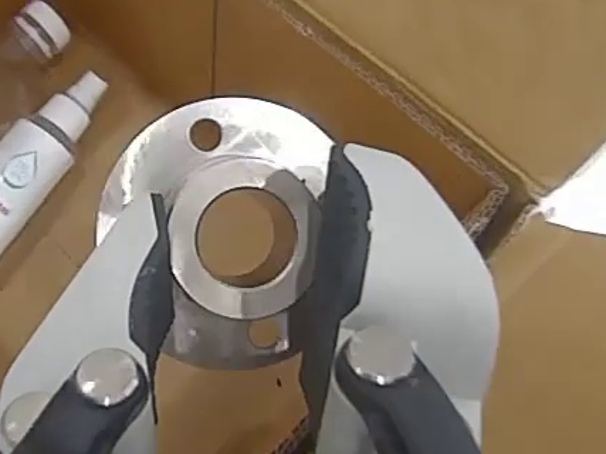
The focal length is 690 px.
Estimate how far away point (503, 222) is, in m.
0.251
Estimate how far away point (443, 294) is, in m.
0.098
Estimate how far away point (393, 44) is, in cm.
25.1
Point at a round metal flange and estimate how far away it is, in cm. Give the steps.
Position in the image: (291, 158)
Opposite edges: (186, 363), (227, 98)
Apparent span = sqrt((227 - 186)^2 + (363 - 98)^2) = 268 px
Real span ≈ 5.3 cm
Distance = focal length * real span / apparent span = 690 * 5.3 / 268 = 13.6 cm
